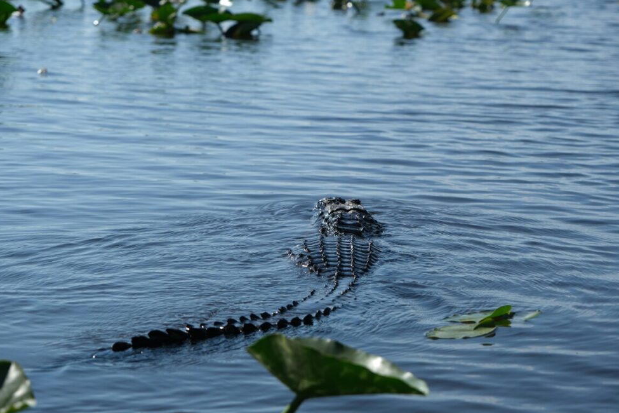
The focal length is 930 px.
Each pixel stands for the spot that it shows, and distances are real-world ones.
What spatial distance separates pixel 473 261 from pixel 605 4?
712 inches

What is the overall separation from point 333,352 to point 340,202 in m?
4.53

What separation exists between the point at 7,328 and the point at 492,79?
31.2 feet

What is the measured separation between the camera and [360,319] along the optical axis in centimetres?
471

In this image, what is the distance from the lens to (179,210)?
6.79 metres

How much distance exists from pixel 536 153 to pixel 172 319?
5.15 m

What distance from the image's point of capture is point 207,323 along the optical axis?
463cm

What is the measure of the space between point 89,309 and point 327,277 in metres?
1.39

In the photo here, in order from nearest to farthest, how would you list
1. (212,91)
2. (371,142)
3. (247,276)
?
1. (247,276)
2. (371,142)
3. (212,91)

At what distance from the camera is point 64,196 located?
7070mm

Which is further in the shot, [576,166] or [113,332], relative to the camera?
[576,166]

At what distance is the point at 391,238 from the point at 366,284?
3.73 ft

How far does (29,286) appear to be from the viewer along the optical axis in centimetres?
506

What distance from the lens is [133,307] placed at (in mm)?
4798

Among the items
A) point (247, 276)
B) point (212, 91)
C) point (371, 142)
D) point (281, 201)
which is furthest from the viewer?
point (212, 91)

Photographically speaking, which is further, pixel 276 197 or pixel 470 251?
pixel 276 197

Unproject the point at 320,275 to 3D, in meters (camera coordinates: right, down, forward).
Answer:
(0.07, 0.40, 5.43)

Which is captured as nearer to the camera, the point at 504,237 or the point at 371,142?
the point at 504,237

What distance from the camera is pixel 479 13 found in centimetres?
2084

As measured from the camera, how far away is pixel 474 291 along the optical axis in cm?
520

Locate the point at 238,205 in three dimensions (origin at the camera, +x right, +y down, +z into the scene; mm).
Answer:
(-534, -7, 7001)

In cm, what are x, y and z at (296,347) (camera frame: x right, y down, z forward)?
(-3, 33, 218)

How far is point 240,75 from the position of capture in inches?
498
